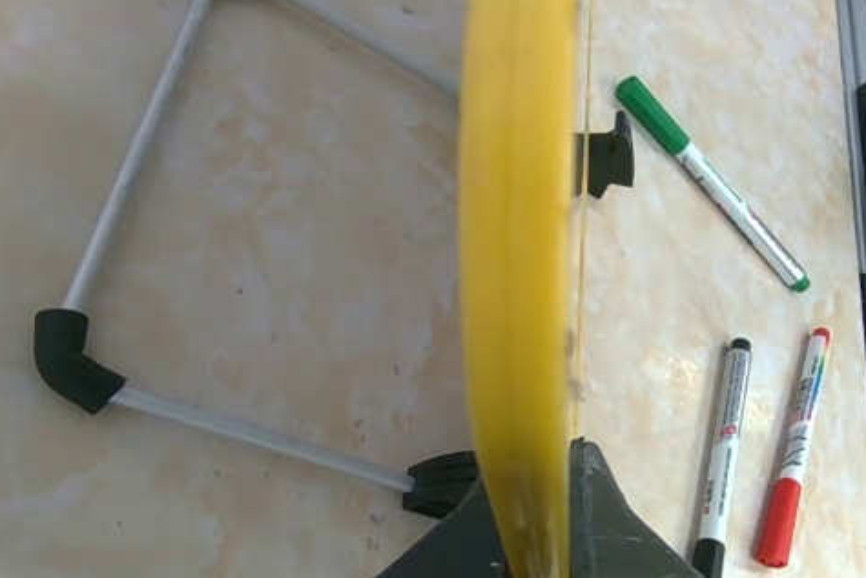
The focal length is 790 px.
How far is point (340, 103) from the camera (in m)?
0.263
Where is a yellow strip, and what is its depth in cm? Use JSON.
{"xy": [520, 24], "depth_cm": 6.4}
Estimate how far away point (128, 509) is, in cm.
18.5
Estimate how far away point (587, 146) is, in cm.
31.1
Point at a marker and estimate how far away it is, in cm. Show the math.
Location: (741, 214)
Opposite edges: (622, 81), (807, 287)
Size in pixels = sqrt((807 - 622)**2 + (287 - 81)**2) = 277 px
Real size ~ 14.3 cm
Depth = focal length * real size / size in pixels = 790 * 14.3 / 277 = 40.8 cm
